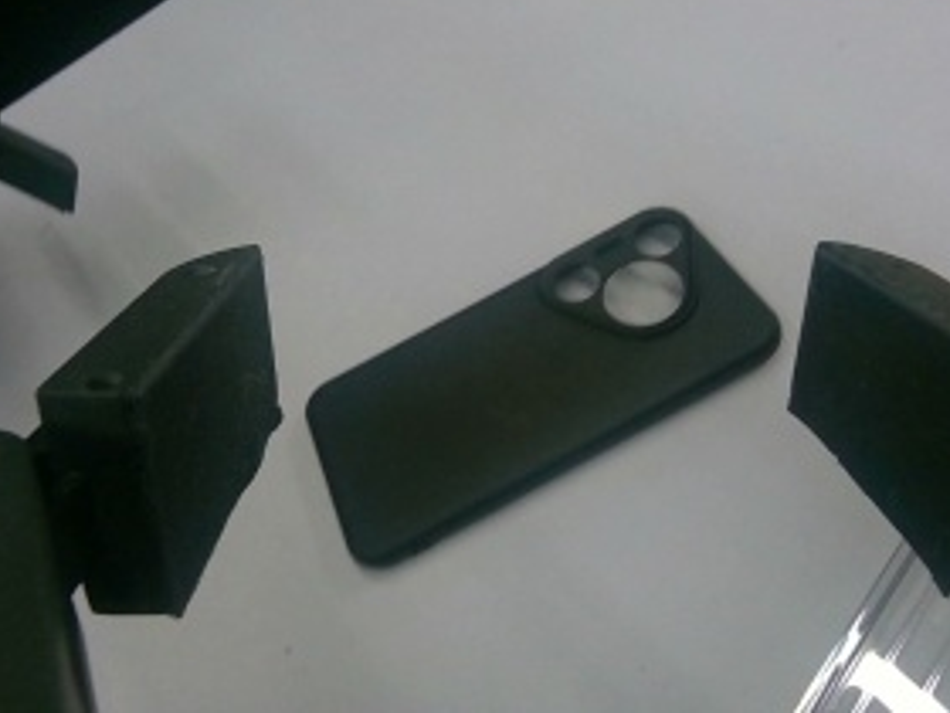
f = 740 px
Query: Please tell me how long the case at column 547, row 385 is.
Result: approx. 16 cm
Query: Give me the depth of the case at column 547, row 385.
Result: approx. 26 cm
